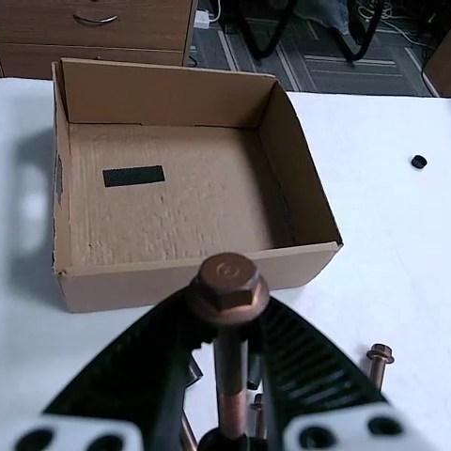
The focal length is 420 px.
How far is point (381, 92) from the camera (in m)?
1.736
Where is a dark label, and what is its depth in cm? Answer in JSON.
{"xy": [133, 176], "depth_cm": 36.1}
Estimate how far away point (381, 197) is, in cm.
42.7
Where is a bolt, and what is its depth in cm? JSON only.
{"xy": [230, 279], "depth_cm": 11.3}
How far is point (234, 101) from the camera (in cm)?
38.9
